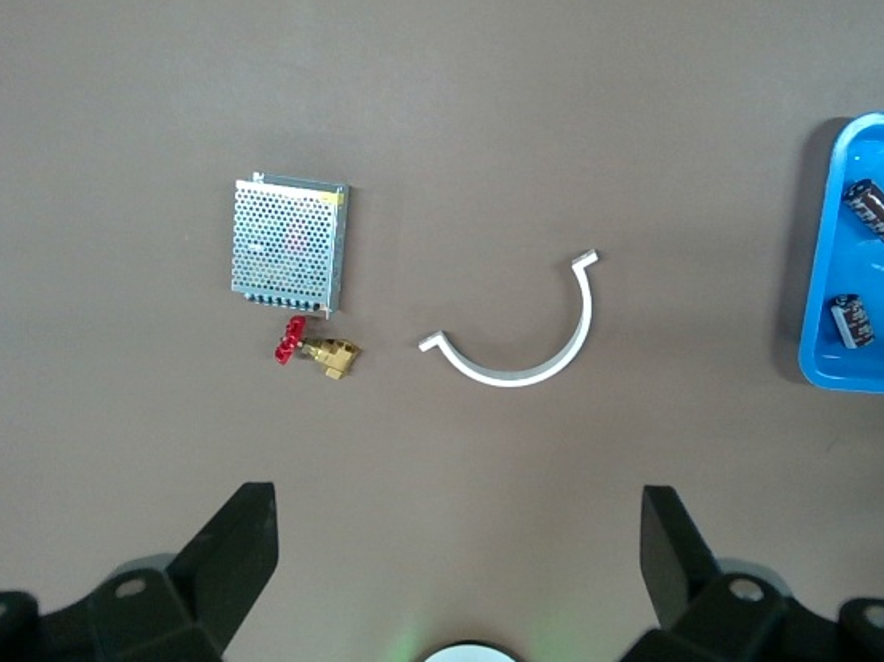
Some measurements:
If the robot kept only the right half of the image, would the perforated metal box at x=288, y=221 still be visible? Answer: No
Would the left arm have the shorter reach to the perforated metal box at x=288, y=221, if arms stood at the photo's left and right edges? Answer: Yes
